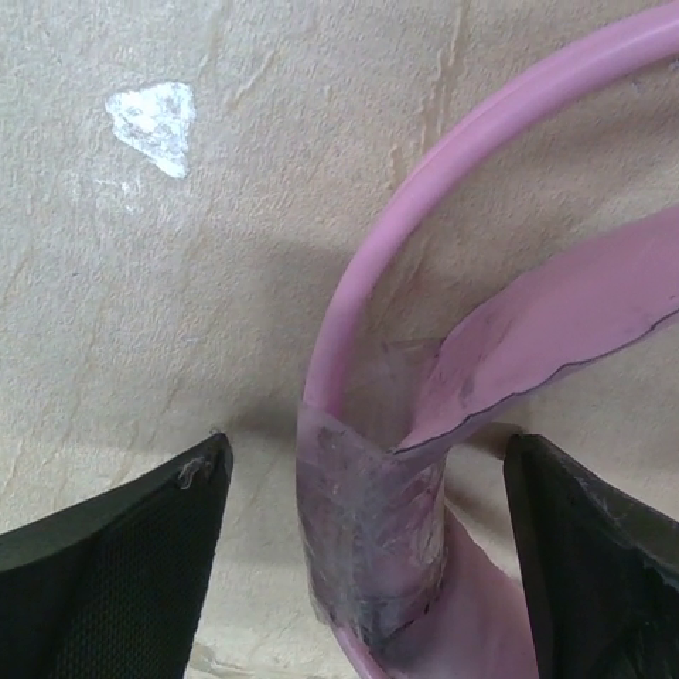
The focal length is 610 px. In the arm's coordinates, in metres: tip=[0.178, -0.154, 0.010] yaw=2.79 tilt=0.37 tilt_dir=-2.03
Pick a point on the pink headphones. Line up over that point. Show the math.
Pink headphones: at (415, 597)
Going straight down, the gripper lands at: (381, 448)
Gap right in the image ≈ 0.006 m
Gap up in the image ≈ -0.012 m
Image right, in the arm's axes = (cos(yaw), sin(yaw)) = (cos(2.79), sin(2.79)) = (-0.939, 0.344)
Image up, in the arm's axes = (-sin(yaw), cos(yaw)) = (-0.344, -0.939)
Move = gap right · image right + gap up · image up = 0.006 · (-0.939, 0.344) + (-0.012) · (-0.344, -0.939) = (-0.002, 0.013) m
New position = tip + move = (0.178, -0.154) + (-0.002, 0.013) = (0.176, -0.141) m
Length of the move = √((-0.002)² + 0.013²) = 0.013 m
Lined up already (within 0.02 m)? 0.013 < 0.02, so yes
